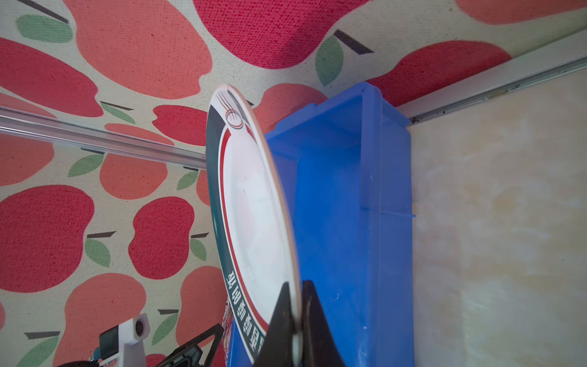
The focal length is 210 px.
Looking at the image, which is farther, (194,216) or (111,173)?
(194,216)

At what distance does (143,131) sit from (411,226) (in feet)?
1.725

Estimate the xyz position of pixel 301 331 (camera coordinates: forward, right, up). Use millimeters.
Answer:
(72, 3, -47)

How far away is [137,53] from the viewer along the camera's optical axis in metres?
0.235

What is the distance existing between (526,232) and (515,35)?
157 mm

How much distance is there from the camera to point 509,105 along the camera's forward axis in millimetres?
171

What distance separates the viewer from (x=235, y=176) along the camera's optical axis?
16.1 centimetres

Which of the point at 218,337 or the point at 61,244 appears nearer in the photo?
the point at 218,337

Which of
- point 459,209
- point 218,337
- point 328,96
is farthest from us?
point 218,337

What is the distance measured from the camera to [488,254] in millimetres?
170

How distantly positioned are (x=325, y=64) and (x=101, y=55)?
264 mm

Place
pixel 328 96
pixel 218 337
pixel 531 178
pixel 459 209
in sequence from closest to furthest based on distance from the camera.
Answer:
1. pixel 531 178
2. pixel 459 209
3. pixel 328 96
4. pixel 218 337

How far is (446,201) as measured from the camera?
200 millimetres

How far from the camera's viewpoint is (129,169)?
50.1cm

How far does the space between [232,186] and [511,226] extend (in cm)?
22.7

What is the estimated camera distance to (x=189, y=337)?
1.780ft

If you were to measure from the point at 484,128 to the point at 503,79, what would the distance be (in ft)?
0.169

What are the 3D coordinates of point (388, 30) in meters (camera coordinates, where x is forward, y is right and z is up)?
(0.179, 0.086, 0.130)

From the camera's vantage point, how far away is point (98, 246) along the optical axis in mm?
458

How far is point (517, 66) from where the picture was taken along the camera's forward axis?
18.1 centimetres

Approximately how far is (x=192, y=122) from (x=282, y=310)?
15.61 inches

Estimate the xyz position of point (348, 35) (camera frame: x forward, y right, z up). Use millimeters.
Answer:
(188, 52, 131)
